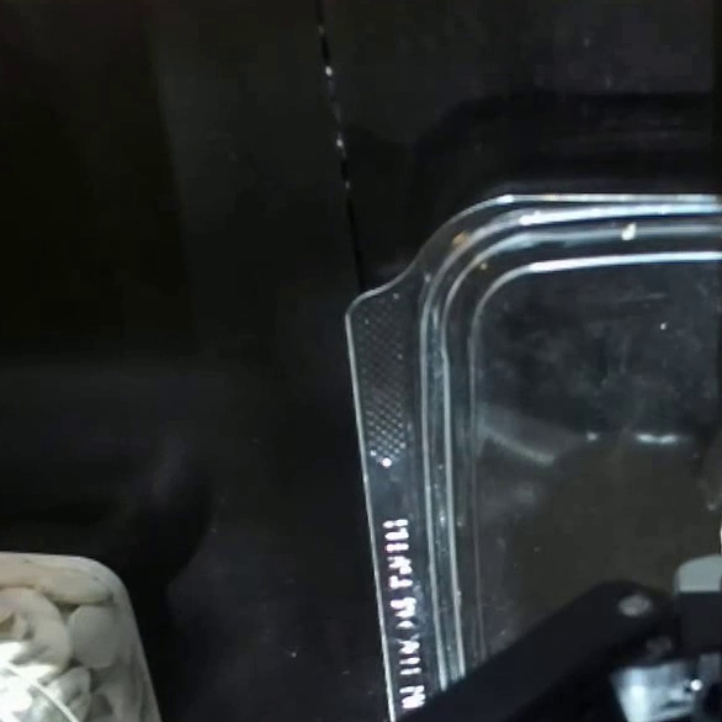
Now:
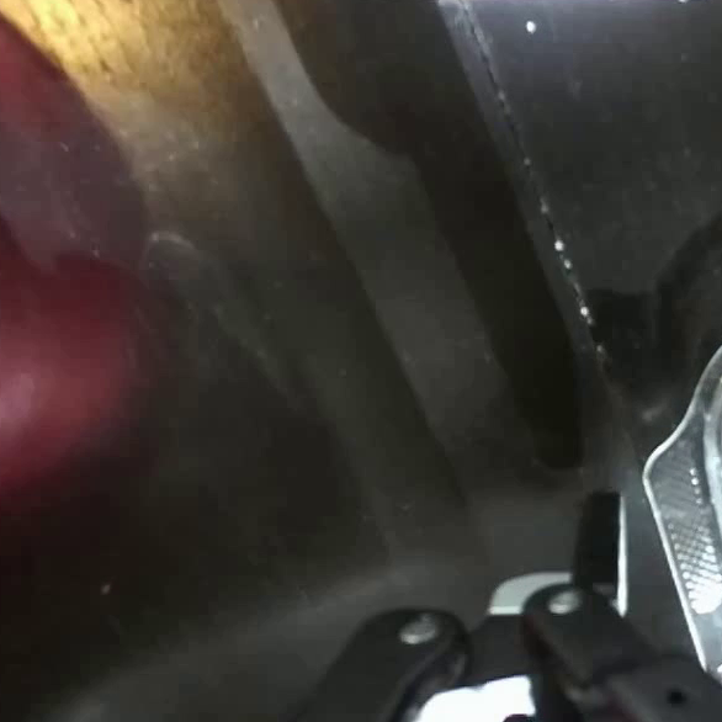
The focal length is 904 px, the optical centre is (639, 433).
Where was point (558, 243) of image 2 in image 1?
[329, 69]
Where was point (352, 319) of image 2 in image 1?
[104, 71]
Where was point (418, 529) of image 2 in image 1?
[125, 301]
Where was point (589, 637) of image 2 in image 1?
on the gripper
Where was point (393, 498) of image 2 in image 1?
[107, 262]
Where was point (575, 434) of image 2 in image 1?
[303, 258]
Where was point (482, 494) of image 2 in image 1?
[197, 287]
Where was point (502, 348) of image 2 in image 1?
[249, 150]
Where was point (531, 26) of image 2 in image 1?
out of view
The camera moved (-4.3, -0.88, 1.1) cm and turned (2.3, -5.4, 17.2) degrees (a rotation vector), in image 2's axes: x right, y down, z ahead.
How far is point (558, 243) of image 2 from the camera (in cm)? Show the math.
Same point in image 1: (329, 69)
Lens distortion: small
Without the rotation = (329, 69) rotated by (-2.3, 5.4, -17.2) degrees = (340, 211)
Disparity in x = 340 - 558 = -218 px
Pixels from centre = 340 - 639 = -299 px
Depth = (focal length * move right - pixels from centre * move ahead) / disparity = (904 * (-4.3) - (-299) * 1.1) / (-218) = (-3887.2 - (-328.9)) / (-218) = -3558.3 / (-218) = 16.3 cm
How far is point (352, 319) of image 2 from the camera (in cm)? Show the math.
Same point in image 1: (104, 71)
Lens distortion: small
Without the rotation = (104, 71) rotated by (-2.3, 5.4, -17.2) degrees = (147, 280)
Disparity in x = 147 - 352 = -205 px
Pixels from centre = 147 - 639 = -492 px
Depth = (focal length * move right - pixels from centre * move ahead) / disparity = (904 * (-4.3) - (-492) * 1.1) / (-205) = (-3887.2 - (-541.2)) / (-205) = -3346 / (-205) = 16.3 cm
